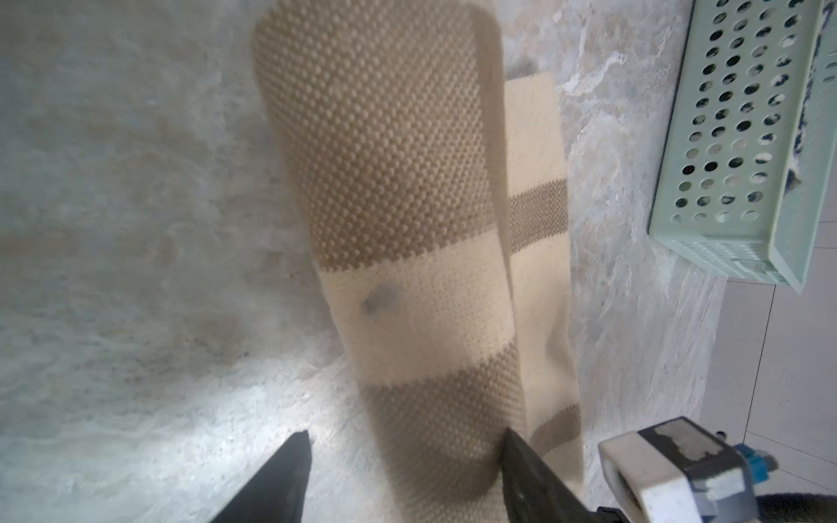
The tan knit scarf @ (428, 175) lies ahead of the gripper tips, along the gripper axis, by 11 mm.
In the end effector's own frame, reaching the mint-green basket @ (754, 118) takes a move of 287 mm right, 84 mm up and 208 mm forward.
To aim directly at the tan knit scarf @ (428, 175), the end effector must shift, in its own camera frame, up.
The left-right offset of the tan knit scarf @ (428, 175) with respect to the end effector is 4 mm right.
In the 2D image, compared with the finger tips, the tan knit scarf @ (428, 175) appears higher.
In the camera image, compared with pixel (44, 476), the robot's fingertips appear higher.
